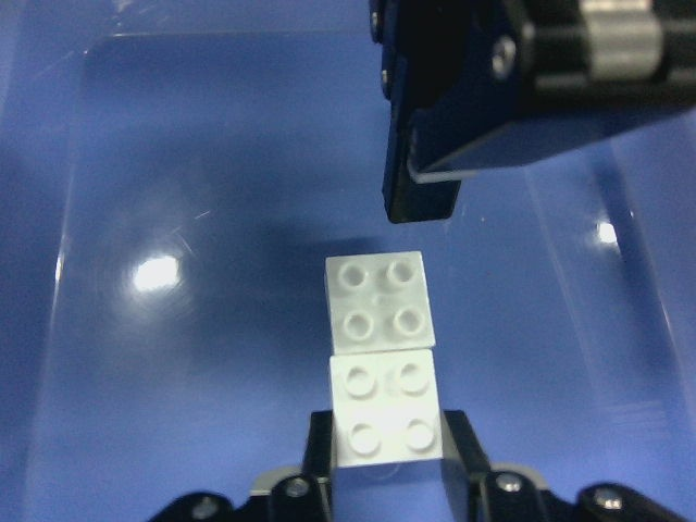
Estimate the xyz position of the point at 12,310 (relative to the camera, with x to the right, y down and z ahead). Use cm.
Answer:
(-10.9, 1.6, 16.2)

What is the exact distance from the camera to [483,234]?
0.192 meters

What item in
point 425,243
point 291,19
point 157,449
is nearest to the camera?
point 157,449

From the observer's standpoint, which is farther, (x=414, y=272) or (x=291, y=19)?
(x=291, y=19)

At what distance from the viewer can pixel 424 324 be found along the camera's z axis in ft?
0.518

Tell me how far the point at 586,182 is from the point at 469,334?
8.1 centimetres

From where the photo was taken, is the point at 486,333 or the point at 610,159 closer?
the point at 486,333

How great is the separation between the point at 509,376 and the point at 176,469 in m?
0.113

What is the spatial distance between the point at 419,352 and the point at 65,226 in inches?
5.27

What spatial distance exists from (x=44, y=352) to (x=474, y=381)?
145mm

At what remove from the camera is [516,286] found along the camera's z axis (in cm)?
18.5

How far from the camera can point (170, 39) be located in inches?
8.40

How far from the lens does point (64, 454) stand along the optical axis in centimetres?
15.8

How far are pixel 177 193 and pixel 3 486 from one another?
109 millimetres

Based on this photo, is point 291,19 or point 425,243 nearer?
point 425,243

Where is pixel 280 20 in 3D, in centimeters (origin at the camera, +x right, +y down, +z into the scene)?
(-3.0, -10.3, 21.6)

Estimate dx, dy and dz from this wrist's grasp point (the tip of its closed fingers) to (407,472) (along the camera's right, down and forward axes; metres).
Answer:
(0.006, 0.010, 0.002)

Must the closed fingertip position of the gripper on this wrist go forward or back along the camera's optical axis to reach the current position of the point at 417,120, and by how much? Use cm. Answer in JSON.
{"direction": "back", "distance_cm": 5.2}

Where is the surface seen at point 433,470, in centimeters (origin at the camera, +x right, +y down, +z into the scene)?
(2.7, 6.7, 16.2)

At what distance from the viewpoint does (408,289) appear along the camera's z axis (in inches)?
6.35

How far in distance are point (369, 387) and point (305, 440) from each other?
0.032m

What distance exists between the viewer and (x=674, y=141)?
187 millimetres

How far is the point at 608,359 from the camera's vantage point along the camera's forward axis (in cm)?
17.8

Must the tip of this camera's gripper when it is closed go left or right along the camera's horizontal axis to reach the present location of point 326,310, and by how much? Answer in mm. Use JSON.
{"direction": "left", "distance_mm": 20}

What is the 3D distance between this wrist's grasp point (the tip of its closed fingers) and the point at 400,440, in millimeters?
16

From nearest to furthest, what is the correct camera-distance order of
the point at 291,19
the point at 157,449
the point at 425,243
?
the point at 157,449
the point at 425,243
the point at 291,19

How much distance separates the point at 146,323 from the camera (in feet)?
0.569
